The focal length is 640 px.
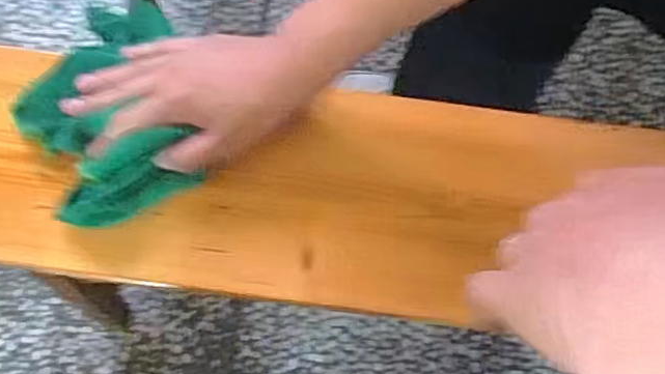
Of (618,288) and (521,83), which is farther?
(521,83)

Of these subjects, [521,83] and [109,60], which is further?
[521,83]

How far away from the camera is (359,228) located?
1.565 feet

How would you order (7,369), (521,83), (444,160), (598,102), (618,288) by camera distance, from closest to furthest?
(618,288)
(444,160)
(521,83)
(7,369)
(598,102)

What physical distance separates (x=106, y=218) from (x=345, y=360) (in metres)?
0.494

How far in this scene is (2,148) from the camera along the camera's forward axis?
48.2cm

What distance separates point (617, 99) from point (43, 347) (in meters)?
0.898

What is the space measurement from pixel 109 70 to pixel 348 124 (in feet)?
0.610

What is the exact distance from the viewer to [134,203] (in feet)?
1.496

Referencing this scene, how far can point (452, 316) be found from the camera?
0.464 m

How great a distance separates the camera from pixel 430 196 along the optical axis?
0.484m

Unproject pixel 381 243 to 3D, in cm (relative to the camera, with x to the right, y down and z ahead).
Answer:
(3.6, 4.2, 47.4)

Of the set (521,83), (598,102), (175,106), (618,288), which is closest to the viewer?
(618,288)

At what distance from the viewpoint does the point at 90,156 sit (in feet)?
1.549

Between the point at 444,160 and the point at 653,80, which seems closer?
the point at 444,160

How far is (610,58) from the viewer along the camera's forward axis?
99.3 cm

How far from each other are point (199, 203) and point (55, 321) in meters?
0.506

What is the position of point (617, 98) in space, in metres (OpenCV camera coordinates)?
(0.431, -0.133, 0.981)

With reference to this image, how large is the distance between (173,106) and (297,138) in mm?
97

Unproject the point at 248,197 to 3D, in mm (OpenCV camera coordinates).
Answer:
(-63, 8, 478)

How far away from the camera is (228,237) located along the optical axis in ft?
1.547

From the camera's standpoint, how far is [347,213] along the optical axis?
18.88 inches

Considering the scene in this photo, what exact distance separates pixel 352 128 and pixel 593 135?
0.611 ft
